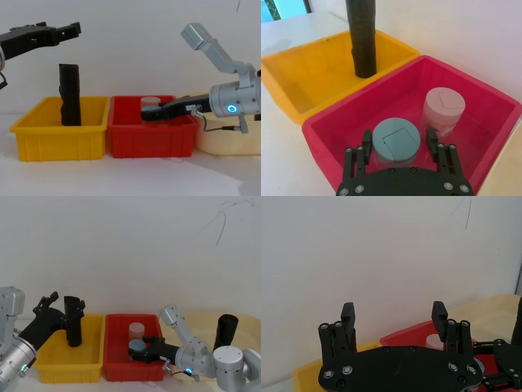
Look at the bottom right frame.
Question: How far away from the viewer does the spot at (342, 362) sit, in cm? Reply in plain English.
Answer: Relative to the camera, the spot at (342, 362) sits at a depth of 10.8 centimeters.

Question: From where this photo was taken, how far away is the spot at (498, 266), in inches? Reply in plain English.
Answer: Looking through the camera, the spot at (498, 266) is about 29.7 inches away.

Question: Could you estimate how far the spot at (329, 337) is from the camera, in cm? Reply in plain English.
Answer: From the lens, the spot at (329, 337) is about 13.9 centimeters away.

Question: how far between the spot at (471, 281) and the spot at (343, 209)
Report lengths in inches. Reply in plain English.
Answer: The spot at (471, 281) and the spot at (343, 209) sit about 20.4 inches from each other.

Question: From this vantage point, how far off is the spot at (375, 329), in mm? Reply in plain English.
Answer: The distance from the camera to the spot at (375, 329) is 517 millimeters.

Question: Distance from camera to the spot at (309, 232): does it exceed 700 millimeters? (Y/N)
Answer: N

